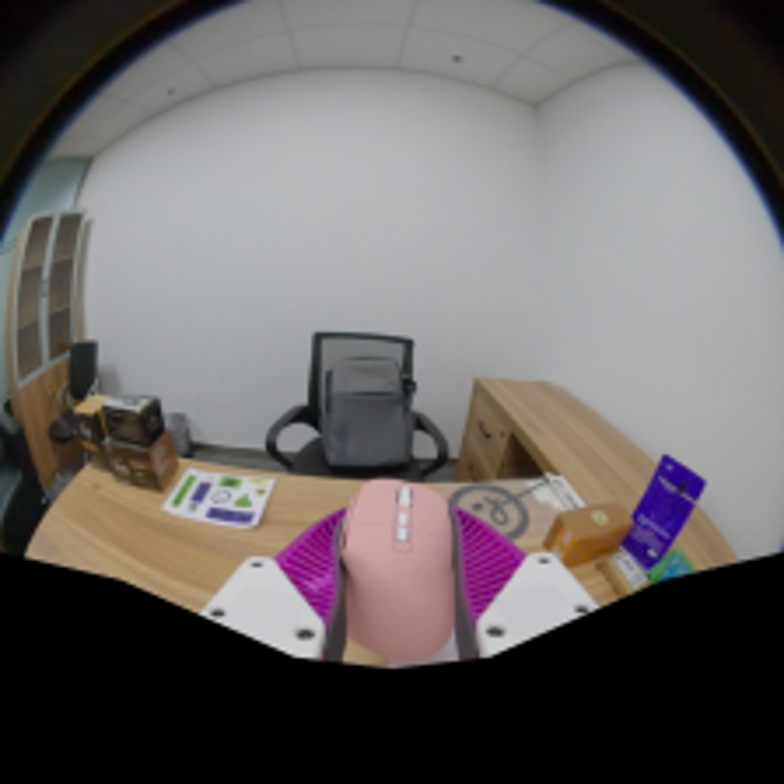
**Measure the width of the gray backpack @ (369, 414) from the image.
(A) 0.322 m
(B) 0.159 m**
(A)

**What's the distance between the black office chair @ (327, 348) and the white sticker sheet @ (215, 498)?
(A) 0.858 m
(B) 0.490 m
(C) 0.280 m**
(A)

